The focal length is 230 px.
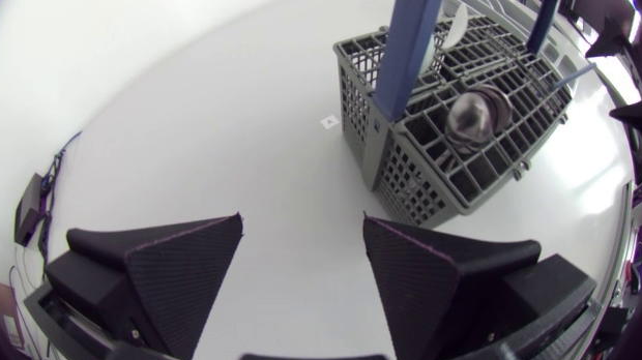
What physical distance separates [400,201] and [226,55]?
1.229ft

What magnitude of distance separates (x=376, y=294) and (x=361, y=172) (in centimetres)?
12.0

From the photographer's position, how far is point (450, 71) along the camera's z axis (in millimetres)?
134

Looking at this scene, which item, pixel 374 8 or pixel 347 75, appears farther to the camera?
pixel 374 8

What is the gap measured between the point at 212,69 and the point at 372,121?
12.80 inches

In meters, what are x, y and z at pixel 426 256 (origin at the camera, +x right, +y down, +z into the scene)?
(0.027, 0.020, 0.054)

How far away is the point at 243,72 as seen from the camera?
1.062ft

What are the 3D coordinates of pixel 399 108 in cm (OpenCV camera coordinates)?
(4.2, -3.8, 11.6)

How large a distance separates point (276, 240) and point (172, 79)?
36.0 cm

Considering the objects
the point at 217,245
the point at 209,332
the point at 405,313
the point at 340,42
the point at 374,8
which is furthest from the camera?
the point at 374,8

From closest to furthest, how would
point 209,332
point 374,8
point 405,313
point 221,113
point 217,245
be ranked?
point 405,313 < point 217,245 < point 209,332 < point 221,113 < point 374,8

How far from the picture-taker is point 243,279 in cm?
20.8

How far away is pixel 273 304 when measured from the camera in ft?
0.647

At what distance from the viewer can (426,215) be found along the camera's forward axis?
14.1cm

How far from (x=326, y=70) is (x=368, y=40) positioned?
16.0 cm

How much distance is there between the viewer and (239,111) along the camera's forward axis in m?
0.291

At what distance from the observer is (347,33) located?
13.52 inches

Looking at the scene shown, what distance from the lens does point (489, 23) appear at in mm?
167

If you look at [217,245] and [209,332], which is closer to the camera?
[217,245]

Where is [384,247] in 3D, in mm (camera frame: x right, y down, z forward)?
(24, 26, 84)

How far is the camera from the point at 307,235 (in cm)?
22.2

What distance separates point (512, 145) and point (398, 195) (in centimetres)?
9.0
